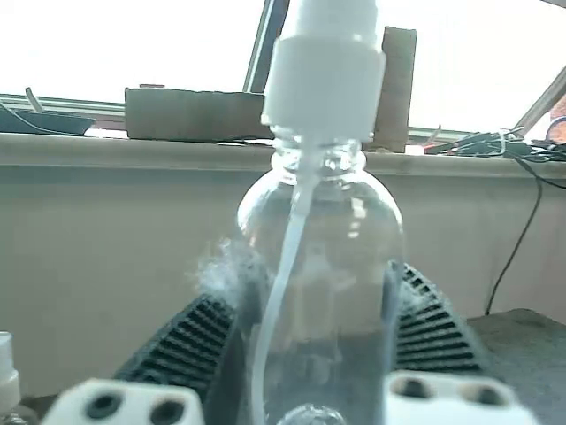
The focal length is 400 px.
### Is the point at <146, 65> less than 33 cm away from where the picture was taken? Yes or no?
no

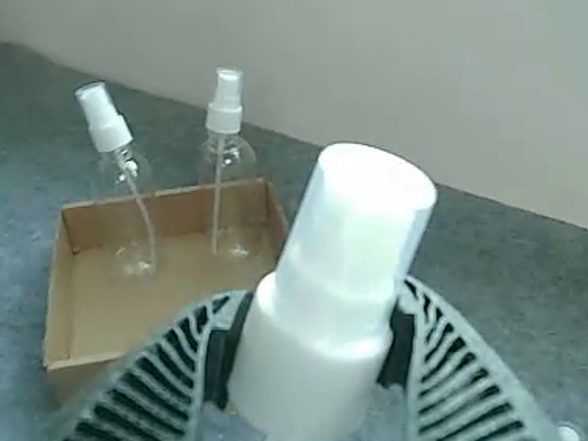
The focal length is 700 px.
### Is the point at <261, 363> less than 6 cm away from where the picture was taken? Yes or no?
no

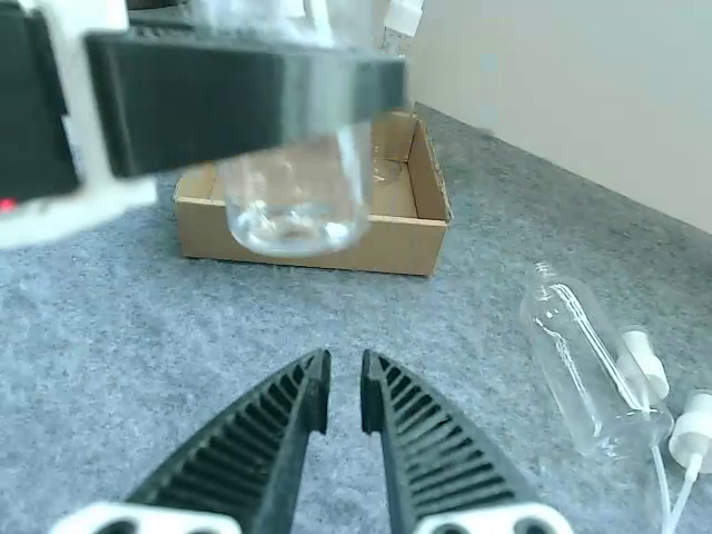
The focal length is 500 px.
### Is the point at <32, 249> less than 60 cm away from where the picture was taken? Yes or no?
yes

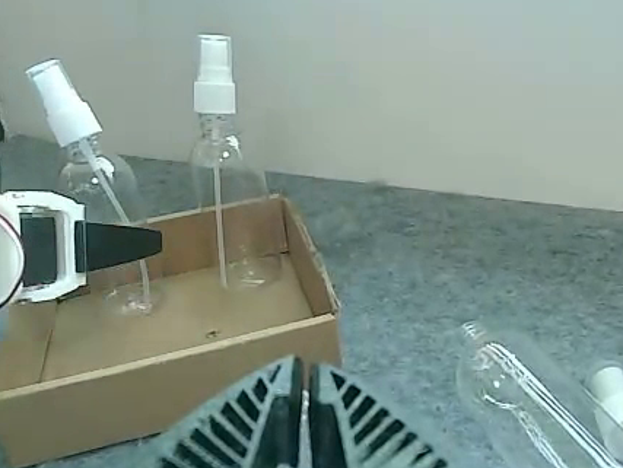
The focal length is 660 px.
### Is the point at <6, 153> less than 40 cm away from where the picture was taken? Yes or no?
no

